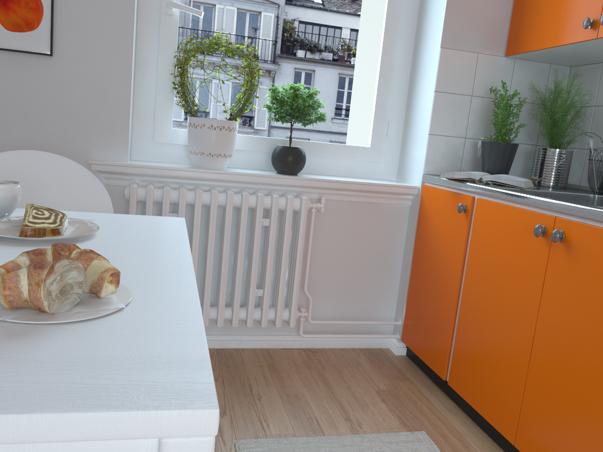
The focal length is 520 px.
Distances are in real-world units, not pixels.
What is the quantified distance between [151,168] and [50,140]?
1.32 feet

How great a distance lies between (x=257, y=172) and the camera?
7.43ft

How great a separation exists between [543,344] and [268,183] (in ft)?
3.99

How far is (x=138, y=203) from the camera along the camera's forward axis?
2187 mm

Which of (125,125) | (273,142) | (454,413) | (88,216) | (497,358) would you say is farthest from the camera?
(273,142)

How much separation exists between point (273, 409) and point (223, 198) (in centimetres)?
85

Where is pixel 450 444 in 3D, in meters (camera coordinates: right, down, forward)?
(0.56, 0.76, 1.77)

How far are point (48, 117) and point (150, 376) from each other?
6.21ft

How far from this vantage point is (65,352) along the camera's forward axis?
1.53ft

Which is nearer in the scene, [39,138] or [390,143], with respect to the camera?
[39,138]

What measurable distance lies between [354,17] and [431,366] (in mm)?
1596

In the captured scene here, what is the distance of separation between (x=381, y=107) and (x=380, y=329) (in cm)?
107

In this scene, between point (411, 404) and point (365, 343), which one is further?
point (365, 343)

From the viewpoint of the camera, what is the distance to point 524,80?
238cm

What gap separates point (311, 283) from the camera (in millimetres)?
2420

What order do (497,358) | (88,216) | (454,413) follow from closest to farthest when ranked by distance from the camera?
(88,216) < (497,358) < (454,413)

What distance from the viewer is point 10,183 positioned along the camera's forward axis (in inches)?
39.7

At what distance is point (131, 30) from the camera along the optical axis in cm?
206

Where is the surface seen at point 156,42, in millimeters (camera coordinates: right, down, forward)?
(-559, -772, 2260)

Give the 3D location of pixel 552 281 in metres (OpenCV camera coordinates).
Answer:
(0.79, 0.18, 1.54)

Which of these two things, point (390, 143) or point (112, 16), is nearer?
point (112, 16)

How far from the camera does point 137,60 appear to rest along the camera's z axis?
2.26 m

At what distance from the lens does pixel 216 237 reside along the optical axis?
7.50ft
